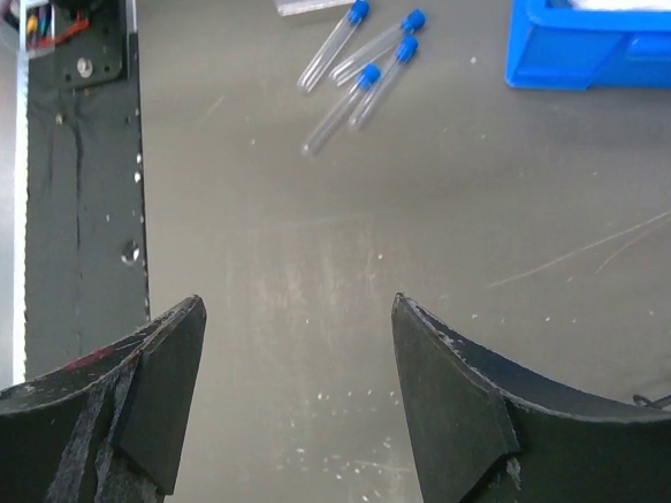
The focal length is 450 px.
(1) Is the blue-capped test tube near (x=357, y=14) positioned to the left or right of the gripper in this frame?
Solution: Right
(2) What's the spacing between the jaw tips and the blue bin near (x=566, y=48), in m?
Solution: 0.256m
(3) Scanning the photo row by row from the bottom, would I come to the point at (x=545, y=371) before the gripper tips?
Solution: Yes
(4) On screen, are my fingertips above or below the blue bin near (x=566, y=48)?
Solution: Below
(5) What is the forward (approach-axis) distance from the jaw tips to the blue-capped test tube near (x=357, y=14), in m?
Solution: 0.298m
